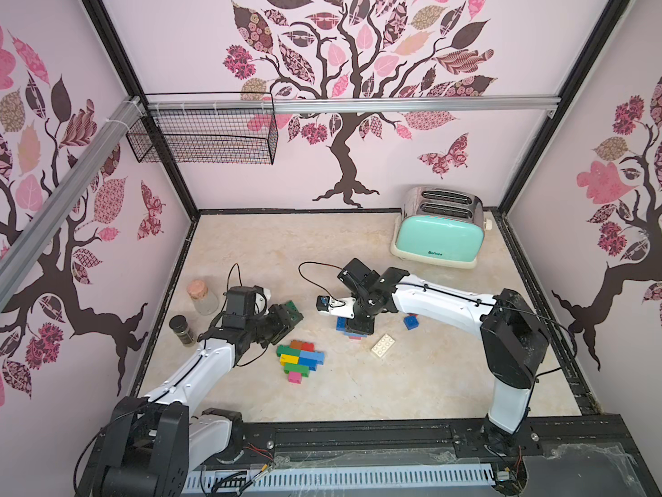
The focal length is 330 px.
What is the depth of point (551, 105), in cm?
96.1
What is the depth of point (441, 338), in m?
0.92
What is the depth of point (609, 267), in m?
0.82
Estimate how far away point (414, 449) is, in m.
0.74
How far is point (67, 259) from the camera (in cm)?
69.1
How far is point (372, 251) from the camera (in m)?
1.12
